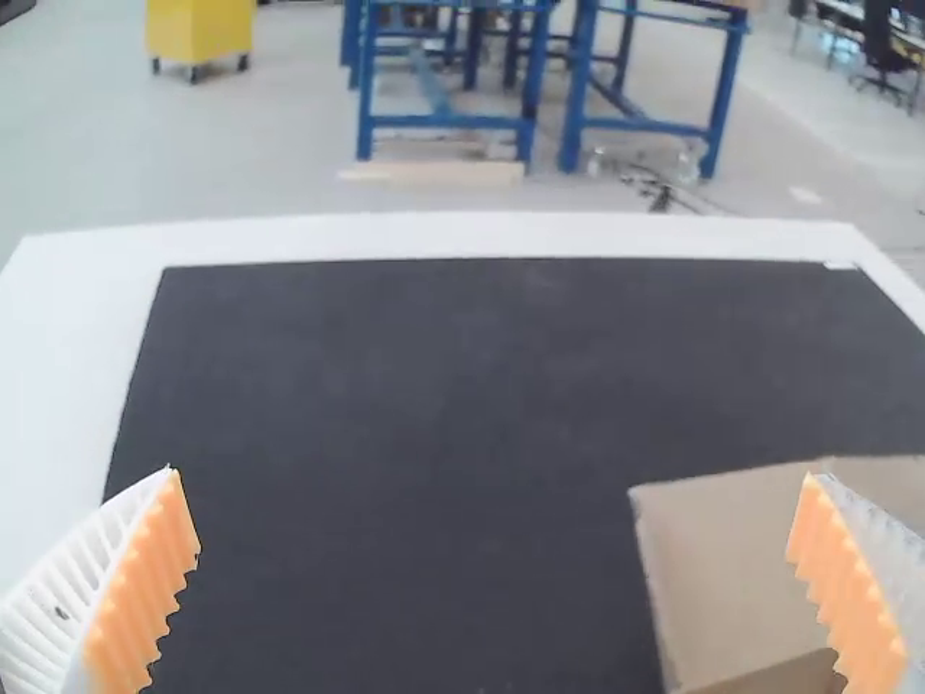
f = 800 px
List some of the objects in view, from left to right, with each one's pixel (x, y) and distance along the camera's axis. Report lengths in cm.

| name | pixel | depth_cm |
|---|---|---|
| wooden plank | [425, 172] | 298.7 |
| cardboard box | [732, 616] | 42.8 |
| black office chair | [878, 49] | 629.1 |

